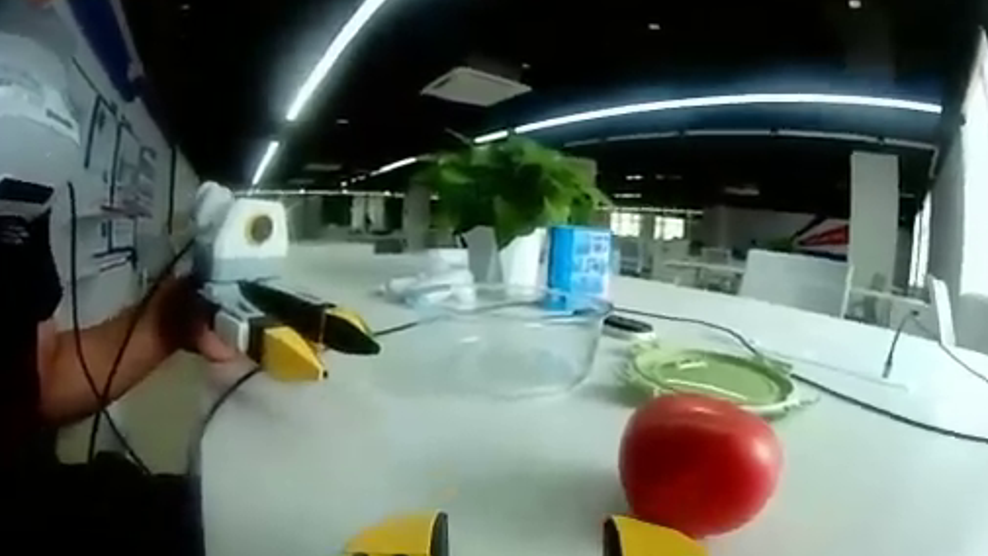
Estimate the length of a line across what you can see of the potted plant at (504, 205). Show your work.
Real span ~ 24.6 cm
Edges: (462, 236), (570, 158)
Apparent span = sqrt((570 - 462)**2 + (236 - 158)**2) = 133 px
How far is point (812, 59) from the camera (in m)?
2.37
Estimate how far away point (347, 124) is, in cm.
489.1
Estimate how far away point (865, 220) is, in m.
4.01
